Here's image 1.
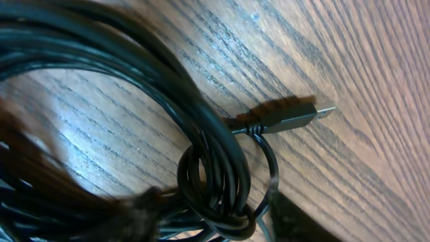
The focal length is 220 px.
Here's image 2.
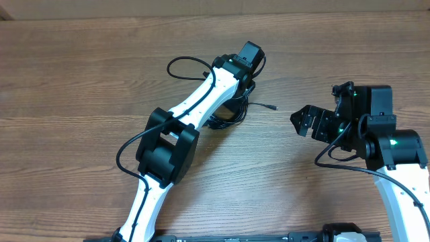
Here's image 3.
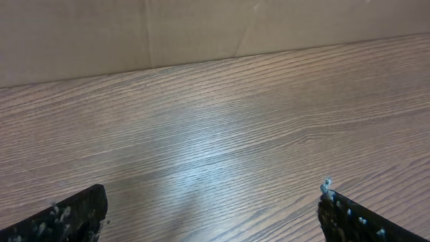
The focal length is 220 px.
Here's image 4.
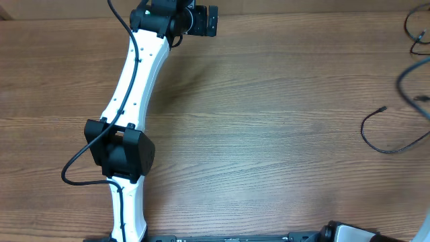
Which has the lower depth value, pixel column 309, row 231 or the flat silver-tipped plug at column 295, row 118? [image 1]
Pixel column 309, row 231
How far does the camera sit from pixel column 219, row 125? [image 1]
0.092 metres
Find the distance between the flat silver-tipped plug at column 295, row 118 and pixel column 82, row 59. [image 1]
0.102 metres
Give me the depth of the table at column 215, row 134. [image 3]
0.345 metres
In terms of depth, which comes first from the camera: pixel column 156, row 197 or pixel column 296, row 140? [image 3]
Pixel column 156, row 197
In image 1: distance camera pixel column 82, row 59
0.086 metres
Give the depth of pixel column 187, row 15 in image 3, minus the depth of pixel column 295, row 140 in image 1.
0.136 metres
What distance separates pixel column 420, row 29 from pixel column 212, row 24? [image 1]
0.124 metres
